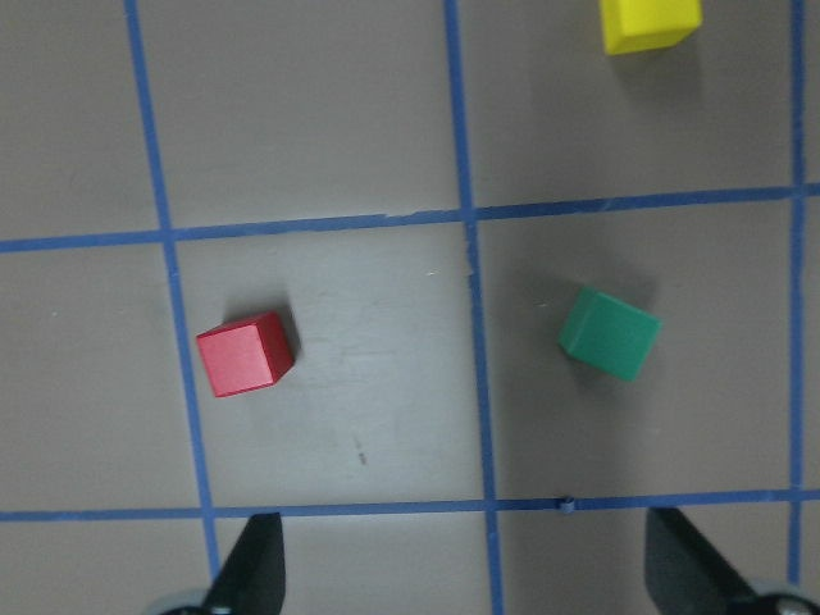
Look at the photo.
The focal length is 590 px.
1. In gripper-forward terms, how far away is the red block from the tips?
[a] 92.0 centimetres [b] 26.9 centimetres [c] 49.8 centimetres
b
2. Left/right offset of the red block with respect to the end effector?
[a] 13.5 centimetres left [b] 13.5 centimetres right
a
